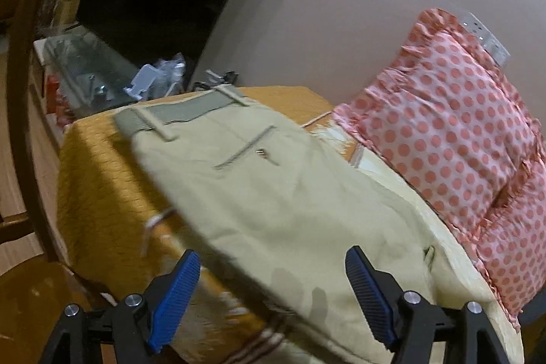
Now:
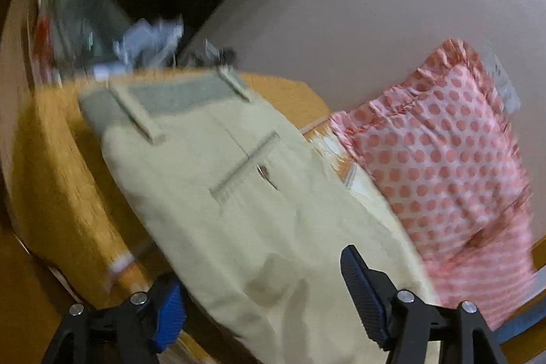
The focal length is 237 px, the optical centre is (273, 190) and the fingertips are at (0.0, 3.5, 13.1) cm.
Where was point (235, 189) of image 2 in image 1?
[238, 165]
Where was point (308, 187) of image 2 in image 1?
[308, 163]
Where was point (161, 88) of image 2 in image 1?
[171, 105]
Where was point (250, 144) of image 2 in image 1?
[249, 135]
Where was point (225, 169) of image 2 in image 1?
[229, 153]
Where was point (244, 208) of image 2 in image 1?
[246, 178]
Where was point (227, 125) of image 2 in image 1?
[228, 124]
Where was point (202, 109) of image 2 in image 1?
[205, 115]
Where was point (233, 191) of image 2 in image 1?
[236, 167]
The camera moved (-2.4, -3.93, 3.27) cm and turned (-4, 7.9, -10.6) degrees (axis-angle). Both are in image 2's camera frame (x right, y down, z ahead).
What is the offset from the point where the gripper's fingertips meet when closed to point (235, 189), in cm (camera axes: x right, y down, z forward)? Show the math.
Same point in image 1: (238, 165)
Lens distortion: small
With the camera's turn undone = (238, 165) rotated by (4, -7.9, 10.6) degrees = (210, 138)
Disparity in y = 138 − 189 = -51 px
Pixels from centre = 138 − 190 = -52 px
Depth = (focal length × move down − pixels from centre × move ahead) ÷ disparity = (237 × (-3.93) − (-52) × 3.27) ÷ (-51) = (-931.41 − (-170.04)) ÷ (-51) = -761.37 ÷ (-51) = 14.9 cm
Right of the camera = (x − centre x) × depth ÷ focal length = (235 − 273) × 14.9 ÷ 237 = -2.4 cm
Down from the camera = (y − centre y) × depth ÷ focal length = (189 − 190) × 14.9 ÷ 237 = -0.1 cm
Offset = (right, down, depth) − fingertips = (-2.4, -0.1, 14.9) − (0.0, 3.5, 13.1) = (-2.4, -3.6, 1.8) cm
Between the fingers? no
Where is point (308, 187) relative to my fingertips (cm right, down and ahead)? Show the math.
Same point in image 1: (308, 163)
Lens distortion: small
With the camera's turn undone = (308, 163) rotated by (4, -7.9, 10.6) degrees = (281, 150)
Disparity in y = 150 − 187 = -37 px
Pixels from centre = 150 − 190 = -40 px
Depth = (focal length × move down − pixels from centre × move ahead) ÷ disparity = (237 × (-3.93) − (-40) × 3.27) ÷ (-37) = (-931.41 − (-130.8)) ÷ (-37) = -800.61 ÷ (-37) = 21.6 cm
Right of the camera = (x − centre x) × depth ÷ focal length = (308 − 273) × 21.6 ÷ 237 = 3.2 cm
Down from the camera = (y − centre y) × depth ÷ focal length = (187 − 190) × 21.6 ÷ 237 = -0.3 cm
Offset = (right, down, depth) − fingertips = (3.2, -0.3, 21.6) − (0.0, 3.5, 13.1) = (3.2, -3.8, 8.5) cm
Between the fingers? no
